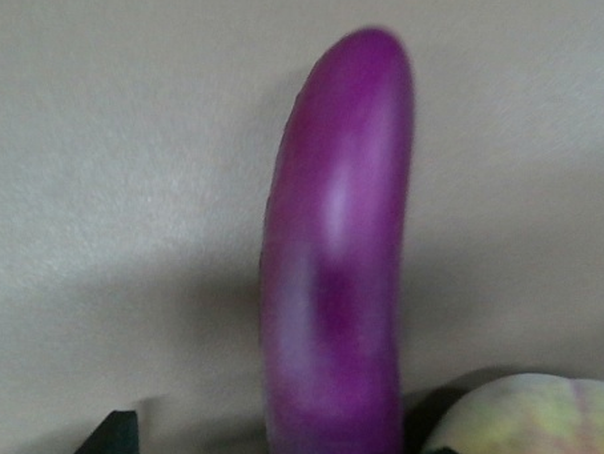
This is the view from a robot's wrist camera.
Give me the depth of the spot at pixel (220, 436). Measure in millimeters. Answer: 165 mm.
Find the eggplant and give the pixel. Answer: (338, 304)
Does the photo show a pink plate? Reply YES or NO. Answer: NO.
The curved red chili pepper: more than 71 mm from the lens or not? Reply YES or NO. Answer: No curved red chili pepper in view.
